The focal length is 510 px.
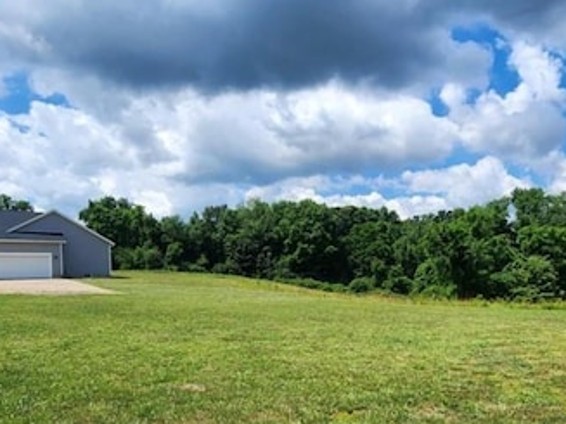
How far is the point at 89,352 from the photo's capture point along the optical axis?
8.78m

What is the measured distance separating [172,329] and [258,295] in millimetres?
14966

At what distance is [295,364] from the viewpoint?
25.0ft

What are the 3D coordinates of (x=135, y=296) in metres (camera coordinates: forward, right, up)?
(22.72, -6.53, -3.92)

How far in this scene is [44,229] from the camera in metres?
43.5

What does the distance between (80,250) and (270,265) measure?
31129mm

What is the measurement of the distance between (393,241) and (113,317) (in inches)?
2454

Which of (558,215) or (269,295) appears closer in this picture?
(269,295)

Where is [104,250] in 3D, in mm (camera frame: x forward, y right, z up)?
(46288, -15853, -3715)

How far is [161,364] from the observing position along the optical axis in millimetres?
7740

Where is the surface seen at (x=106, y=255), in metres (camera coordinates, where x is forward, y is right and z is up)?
(46.34, -15.74, -4.19)

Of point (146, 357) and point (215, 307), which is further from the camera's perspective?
point (215, 307)

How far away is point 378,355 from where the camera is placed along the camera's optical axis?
27.5ft

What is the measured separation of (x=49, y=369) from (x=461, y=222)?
1898 inches

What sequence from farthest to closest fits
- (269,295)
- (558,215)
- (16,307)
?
(558,215), (269,295), (16,307)

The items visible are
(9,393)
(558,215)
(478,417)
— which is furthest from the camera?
(558,215)

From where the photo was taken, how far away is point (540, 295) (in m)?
47.7

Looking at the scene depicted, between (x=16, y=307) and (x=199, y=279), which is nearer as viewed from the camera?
(x=16, y=307)

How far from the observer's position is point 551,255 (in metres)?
51.8

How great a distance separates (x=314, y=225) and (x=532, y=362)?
6528 cm

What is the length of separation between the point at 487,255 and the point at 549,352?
45.0 m

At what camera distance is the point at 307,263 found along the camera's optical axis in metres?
71.8

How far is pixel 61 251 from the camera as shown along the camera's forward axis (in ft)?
138
